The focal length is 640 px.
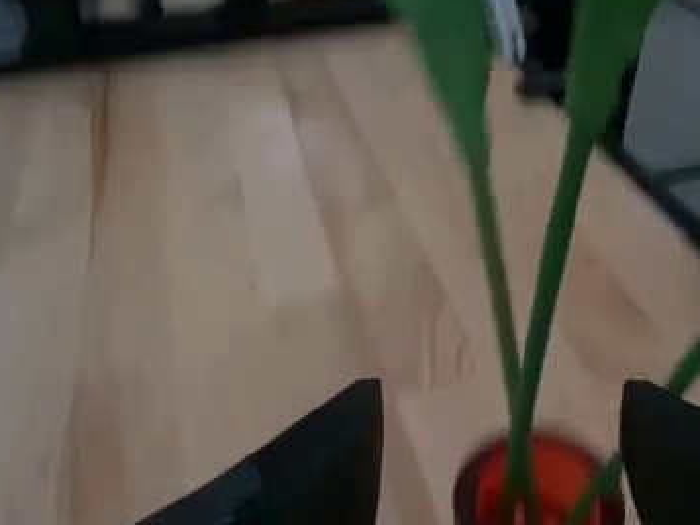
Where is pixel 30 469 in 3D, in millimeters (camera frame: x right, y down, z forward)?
(-133, 88, 287)

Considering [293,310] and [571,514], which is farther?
[293,310]

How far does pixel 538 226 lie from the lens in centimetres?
37.1

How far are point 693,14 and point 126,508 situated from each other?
3.087 m

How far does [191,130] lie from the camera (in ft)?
1.639

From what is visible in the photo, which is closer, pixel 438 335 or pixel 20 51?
pixel 438 335

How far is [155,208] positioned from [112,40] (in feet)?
0.817

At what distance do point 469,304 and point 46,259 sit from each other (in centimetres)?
24.6

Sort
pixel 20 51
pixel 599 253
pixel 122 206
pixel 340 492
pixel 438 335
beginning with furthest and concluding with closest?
pixel 20 51 → pixel 122 206 → pixel 599 253 → pixel 438 335 → pixel 340 492

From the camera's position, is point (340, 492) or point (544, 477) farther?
point (544, 477)

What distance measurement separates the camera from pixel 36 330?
0.353m

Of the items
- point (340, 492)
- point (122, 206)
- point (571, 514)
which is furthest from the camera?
point (122, 206)

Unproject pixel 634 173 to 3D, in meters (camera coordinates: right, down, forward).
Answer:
(0.189, -0.060, 0.402)

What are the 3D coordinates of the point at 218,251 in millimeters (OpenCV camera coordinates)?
(-74, -6, 385)

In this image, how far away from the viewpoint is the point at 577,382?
282 millimetres

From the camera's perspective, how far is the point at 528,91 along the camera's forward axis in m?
0.493

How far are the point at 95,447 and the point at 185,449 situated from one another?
4.0 centimetres

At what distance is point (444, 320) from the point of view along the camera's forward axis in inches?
12.70

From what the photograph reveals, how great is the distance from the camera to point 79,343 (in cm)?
34.1

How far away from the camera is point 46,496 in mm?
275

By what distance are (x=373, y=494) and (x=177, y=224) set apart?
13.29 inches

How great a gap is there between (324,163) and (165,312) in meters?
0.156

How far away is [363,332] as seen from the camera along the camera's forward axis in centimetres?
32.3
